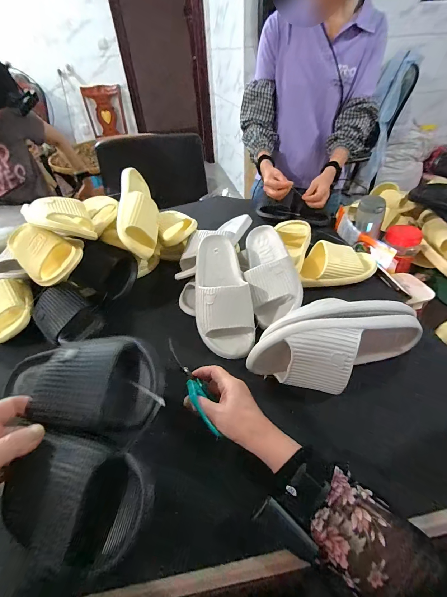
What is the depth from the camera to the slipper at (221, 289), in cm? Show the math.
Edges: (215, 234), (229, 359)
True span across the line of sight ≈ 24.3 cm
Span in pixels = √((229 - 215)² + (359 - 234)²) = 126 px
Focal length ≈ 280 px
Depth = focal length × true span / span in pixels = 280 × 24.3 / 126 = 54.0 cm
